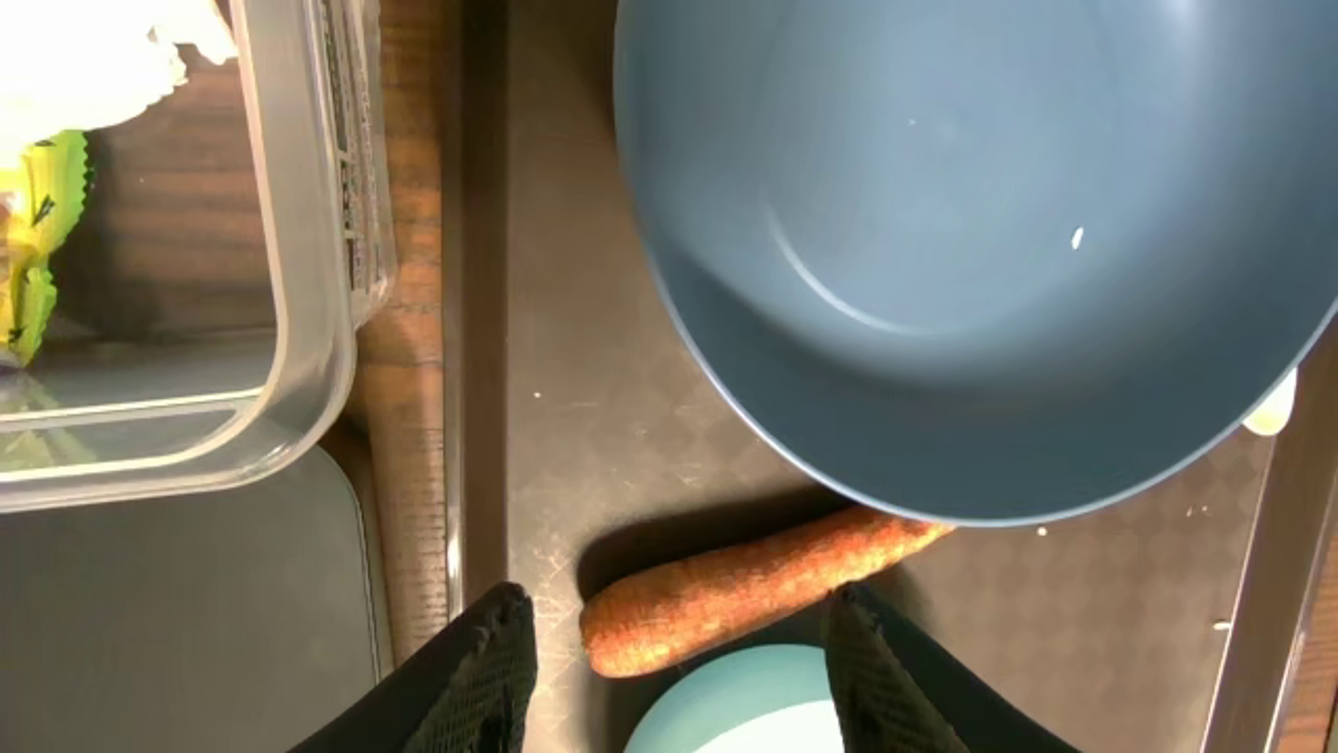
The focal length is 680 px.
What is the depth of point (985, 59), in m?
0.195
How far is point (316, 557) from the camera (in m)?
0.188
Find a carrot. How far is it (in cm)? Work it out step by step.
Position in the image: (680, 607)
Opposite edges: (752, 542), (778, 619)
Span in the image = √((778 − 752)² + (619 − 542)²) = 81 px
True span ≈ 2.2 cm
Depth = focal length × true span ÷ span in the image = 680 × 2.2 ÷ 81 = 18.5 cm
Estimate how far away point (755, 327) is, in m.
0.189
